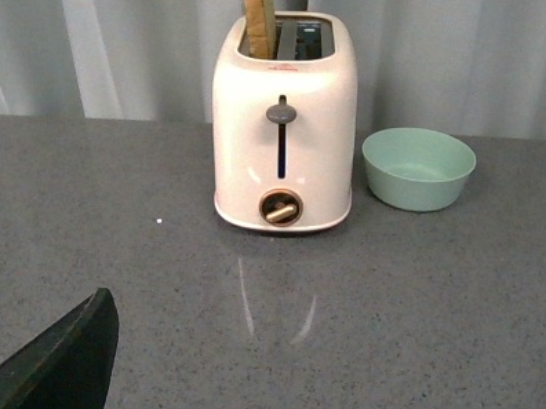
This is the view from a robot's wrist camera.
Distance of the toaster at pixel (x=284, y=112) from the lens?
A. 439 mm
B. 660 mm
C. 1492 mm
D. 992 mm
A
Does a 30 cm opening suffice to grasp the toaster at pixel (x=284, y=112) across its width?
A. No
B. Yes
B
